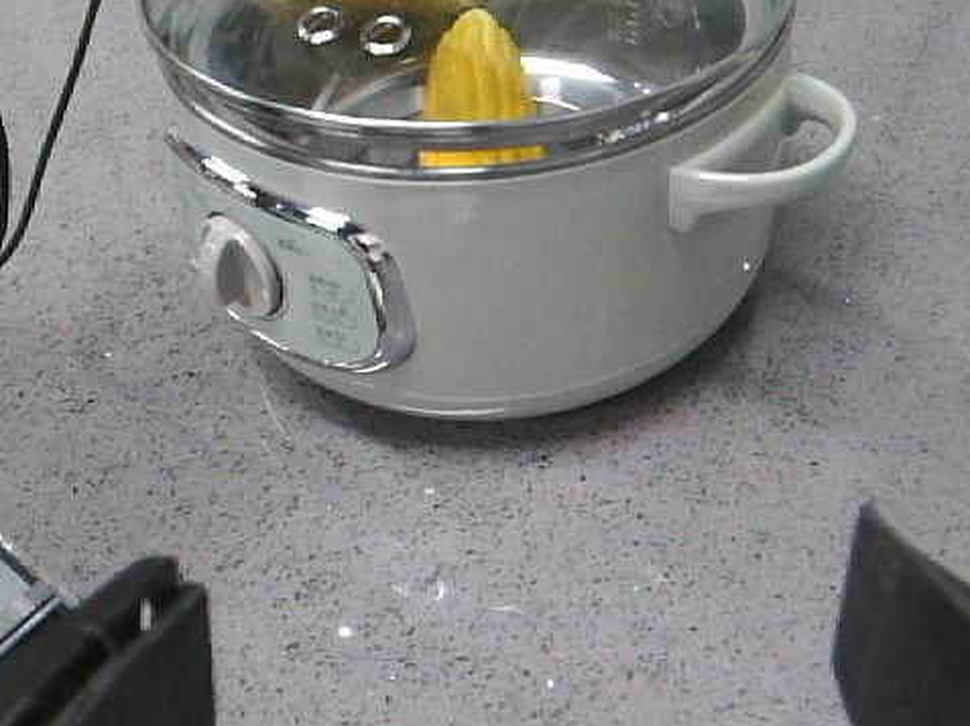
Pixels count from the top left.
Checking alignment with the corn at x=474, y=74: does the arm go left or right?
left
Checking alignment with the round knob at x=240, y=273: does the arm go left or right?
left
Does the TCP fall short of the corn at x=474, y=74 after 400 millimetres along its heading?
nope
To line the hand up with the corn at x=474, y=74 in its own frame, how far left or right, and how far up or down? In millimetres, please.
left 15 millimetres; up 30 millimetres
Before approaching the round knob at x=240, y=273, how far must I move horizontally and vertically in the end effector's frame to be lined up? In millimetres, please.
left 96 millimetres; down 29 millimetres
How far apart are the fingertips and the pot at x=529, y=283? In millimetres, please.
221 millimetres
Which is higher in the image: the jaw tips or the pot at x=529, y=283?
the pot at x=529, y=283
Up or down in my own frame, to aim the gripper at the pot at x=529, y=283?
down
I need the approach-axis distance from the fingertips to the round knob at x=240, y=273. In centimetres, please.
24.2 centimetres
